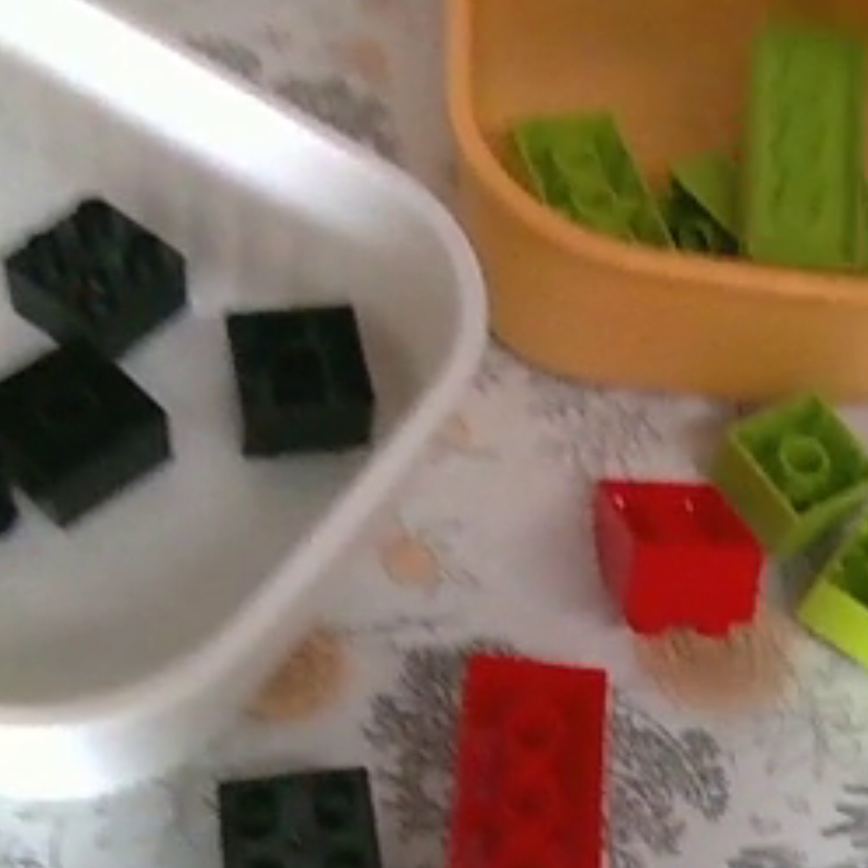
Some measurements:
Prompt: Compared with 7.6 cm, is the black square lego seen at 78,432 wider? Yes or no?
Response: No

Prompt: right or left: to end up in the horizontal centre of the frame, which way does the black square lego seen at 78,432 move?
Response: Right

